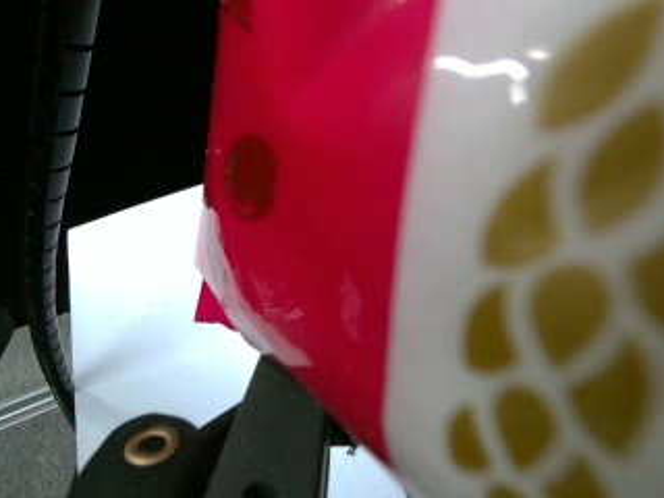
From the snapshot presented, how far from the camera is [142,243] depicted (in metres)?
0.345

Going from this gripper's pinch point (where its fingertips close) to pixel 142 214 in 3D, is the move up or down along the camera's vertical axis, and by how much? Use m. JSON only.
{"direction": "up", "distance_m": 0.036}

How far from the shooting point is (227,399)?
0.216m

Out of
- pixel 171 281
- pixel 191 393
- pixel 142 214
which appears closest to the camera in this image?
pixel 191 393

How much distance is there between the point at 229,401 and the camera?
21.6cm

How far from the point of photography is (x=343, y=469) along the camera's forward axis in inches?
7.13

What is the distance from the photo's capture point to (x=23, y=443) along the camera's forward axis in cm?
99.9

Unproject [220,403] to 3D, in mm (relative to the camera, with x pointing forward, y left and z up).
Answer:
(214, 54, -75)

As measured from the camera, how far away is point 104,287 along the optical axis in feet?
0.995

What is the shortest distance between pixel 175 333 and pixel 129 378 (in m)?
0.036

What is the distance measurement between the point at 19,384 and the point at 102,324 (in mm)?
1167

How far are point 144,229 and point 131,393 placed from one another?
0.564ft

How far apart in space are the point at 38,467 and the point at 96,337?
3.126 feet

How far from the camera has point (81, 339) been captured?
0.864 feet

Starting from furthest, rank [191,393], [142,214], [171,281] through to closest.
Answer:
1. [142,214]
2. [171,281]
3. [191,393]

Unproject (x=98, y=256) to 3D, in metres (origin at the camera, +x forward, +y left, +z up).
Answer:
(0.337, 0.182, -0.006)

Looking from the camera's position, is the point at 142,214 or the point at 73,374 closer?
the point at 73,374

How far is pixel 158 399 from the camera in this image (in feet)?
0.725

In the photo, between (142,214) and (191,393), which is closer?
(191,393)

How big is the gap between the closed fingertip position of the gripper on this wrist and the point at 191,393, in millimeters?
146

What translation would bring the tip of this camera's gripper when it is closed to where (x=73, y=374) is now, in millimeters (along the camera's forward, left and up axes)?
(128, 144, -64)

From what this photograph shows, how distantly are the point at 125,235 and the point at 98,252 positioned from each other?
0.085ft

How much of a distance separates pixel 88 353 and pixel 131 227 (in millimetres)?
142

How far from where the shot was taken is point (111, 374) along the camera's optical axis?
9.34 inches

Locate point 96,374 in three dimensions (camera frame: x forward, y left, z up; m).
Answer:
(0.239, 0.130, -0.069)
